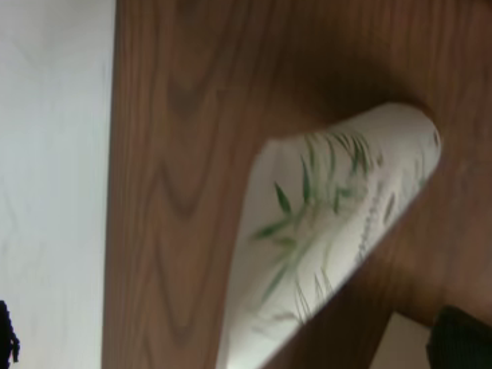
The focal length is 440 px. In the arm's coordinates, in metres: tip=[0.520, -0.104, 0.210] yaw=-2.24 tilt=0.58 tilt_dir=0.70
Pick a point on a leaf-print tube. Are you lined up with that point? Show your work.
Leaf-print tube: at (339, 176)
Going straight down, the gripper lands at: (252, 300)
Error right in the picture ≈ 0.010 m
Error up in the picture ≈ 0.027 m
Picture right, in the arm's axes = (cos(yaw), sin(yaw)) = (cos(-2.24), sin(-2.24)) = (-0.620, -0.784)
Picture up, in the arm's axes = (-sin(yaw), cos(yaw)) = (0.784, -0.620)
Move = error right * picture right + error up * picture up = 0.010 * (-0.620, -0.784) + 0.027 * (0.784, -0.620) = (0.015, -0.025) m
New position = tip + move = (0.520, -0.104) + (0.015, -0.025) = (0.535, -0.129) m
Distance to move = sqrt(0.015^2 + (-0.025)^2) = 0.029 m
Lined up (within 0.02 m)? 0.029 >= 0.02, so no
